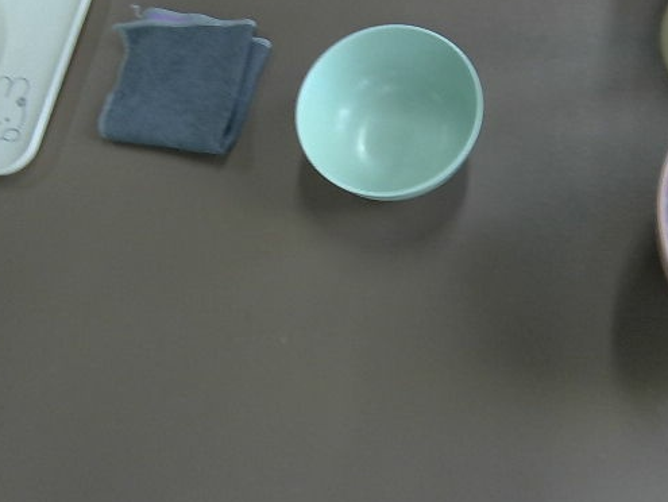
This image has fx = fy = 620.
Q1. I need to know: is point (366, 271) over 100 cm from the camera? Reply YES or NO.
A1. NO

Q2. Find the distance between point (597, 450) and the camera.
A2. 40.1 cm

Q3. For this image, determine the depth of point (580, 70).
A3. 46.7 cm

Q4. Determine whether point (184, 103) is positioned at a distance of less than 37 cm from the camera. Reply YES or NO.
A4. NO

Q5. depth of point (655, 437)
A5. 39.5 cm

